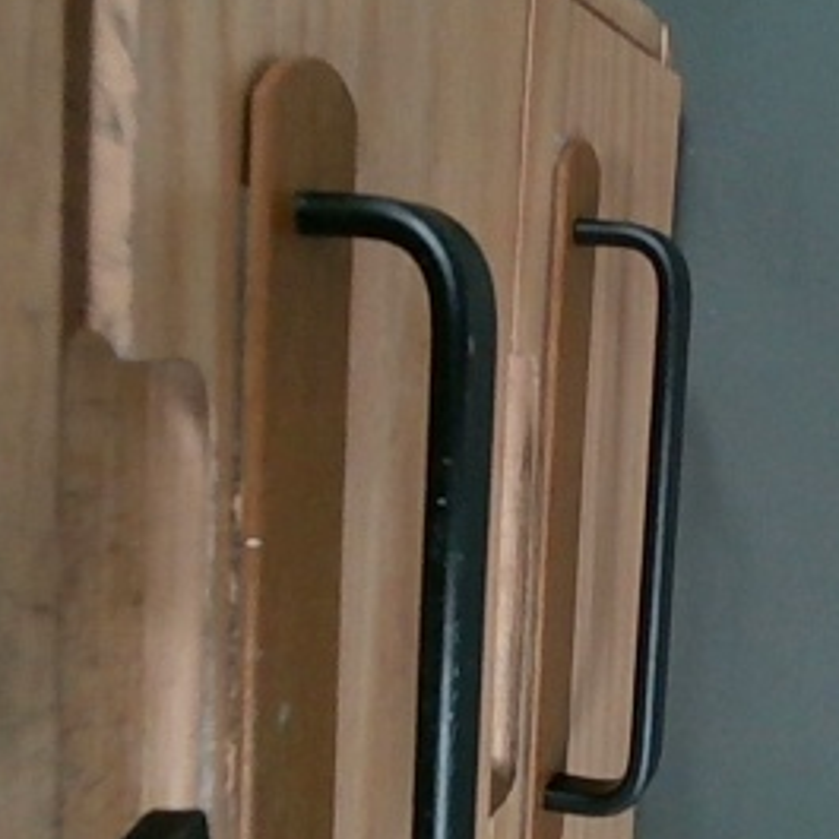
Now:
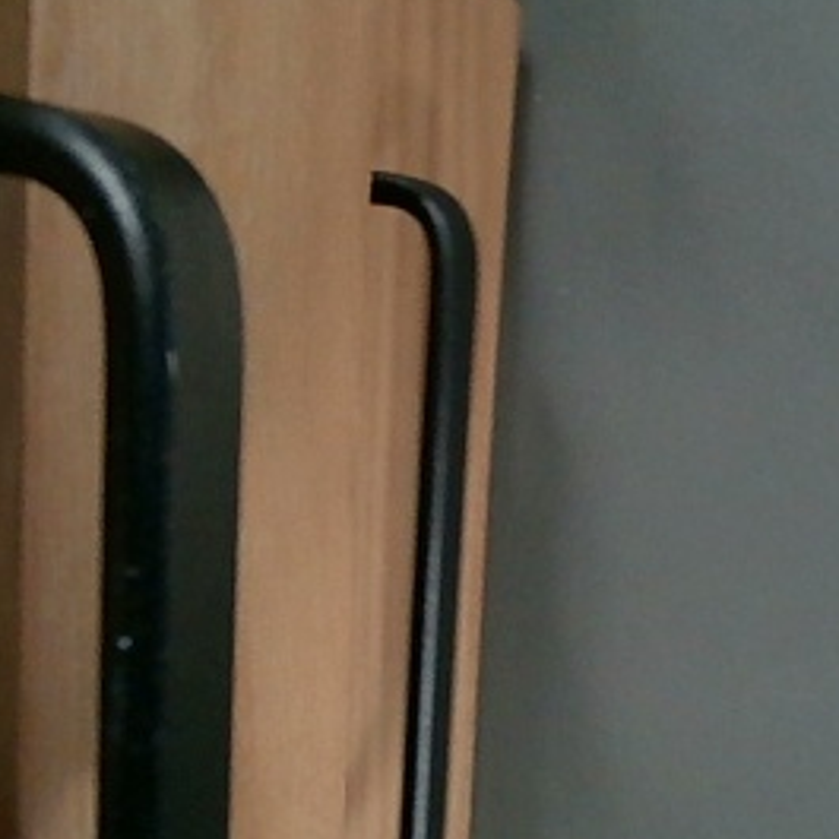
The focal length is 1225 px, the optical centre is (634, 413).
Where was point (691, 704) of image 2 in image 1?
[825, 656]
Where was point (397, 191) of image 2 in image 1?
[628, 236]
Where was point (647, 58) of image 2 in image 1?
[784, 118]
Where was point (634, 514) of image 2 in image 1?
[775, 497]
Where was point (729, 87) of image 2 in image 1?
out of view
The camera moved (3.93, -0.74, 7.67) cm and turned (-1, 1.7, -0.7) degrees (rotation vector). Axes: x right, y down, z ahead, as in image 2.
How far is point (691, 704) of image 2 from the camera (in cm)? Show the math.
Match in image 1: (825, 656)
Lens distortion: small
Without the rotation = (825, 656) rotated by (1, -1.7, 0.7) degrees = (785, 635)
Disparity in x = 785 - 691 = 94 px
Pixels from centre = 785 - 634 = 151 px
Depth = (focal length × move right - pixels from centre × move ahead) / disparity = (1225 × 3.93 - 151 × 7.67) / 94 = (4814.25 - 1158.17) / 94 = 3656.08 / 94 = 38.9 cm
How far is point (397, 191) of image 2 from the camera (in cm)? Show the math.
Match in image 1: (628, 236)
Lens distortion: small
Without the rotation = (628, 236) rotated by (1, -1.7, 0.7) degrees = (594, 214)
Disparity in x = 594 - 397 = 197 px
Pixels from centre = 594 - 634 = -40 px
Depth = (focal length × move right - pixels from centre × move ahead) / disparity = (1225 × 3.93 - (-40) × 7.67) / 197 = (4814.25 - (-306.8)) / 197 = 5121.05 / 197 = 26.0 cm
